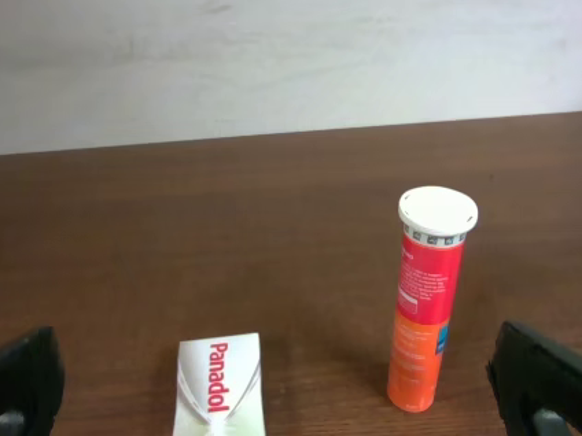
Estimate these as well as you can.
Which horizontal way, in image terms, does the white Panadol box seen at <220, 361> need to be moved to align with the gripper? Right.
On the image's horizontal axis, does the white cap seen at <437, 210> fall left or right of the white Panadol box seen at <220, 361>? Right.
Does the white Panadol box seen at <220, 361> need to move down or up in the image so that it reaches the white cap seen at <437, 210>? Up.
